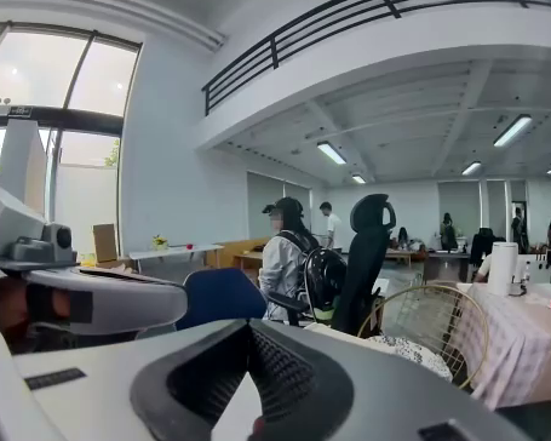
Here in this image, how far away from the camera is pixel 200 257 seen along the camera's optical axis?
2.618 metres

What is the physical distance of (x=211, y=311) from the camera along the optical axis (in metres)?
0.742

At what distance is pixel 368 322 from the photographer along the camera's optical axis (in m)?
0.793

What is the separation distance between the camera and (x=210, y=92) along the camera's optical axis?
2.871m

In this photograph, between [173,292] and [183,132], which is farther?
[183,132]

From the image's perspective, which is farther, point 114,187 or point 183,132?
point 183,132

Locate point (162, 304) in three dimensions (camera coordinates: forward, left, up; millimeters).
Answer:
(90, 67, -50)

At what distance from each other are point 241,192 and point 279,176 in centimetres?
134.1

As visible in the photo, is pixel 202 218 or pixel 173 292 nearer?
pixel 173 292

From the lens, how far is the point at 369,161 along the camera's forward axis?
4484 mm

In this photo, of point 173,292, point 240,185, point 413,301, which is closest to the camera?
point 173,292

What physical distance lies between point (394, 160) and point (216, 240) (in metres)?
4.587

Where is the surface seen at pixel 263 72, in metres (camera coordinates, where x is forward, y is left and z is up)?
(2.135, 0.113, 2.027)

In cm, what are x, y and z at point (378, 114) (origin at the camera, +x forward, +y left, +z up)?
(243.7, -157.8, 160.1)

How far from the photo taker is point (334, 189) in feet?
19.787

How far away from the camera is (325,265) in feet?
3.068

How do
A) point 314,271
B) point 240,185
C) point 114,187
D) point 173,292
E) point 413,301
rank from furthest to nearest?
1. point 240,185
2. point 413,301
3. point 114,187
4. point 314,271
5. point 173,292

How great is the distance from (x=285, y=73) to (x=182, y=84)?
2.124m

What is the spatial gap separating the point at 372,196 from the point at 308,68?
5.440 ft

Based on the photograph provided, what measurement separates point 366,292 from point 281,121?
272.1 cm

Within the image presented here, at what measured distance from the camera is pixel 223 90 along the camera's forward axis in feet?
8.594

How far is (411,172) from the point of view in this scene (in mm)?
4767

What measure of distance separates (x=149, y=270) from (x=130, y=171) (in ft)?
4.617
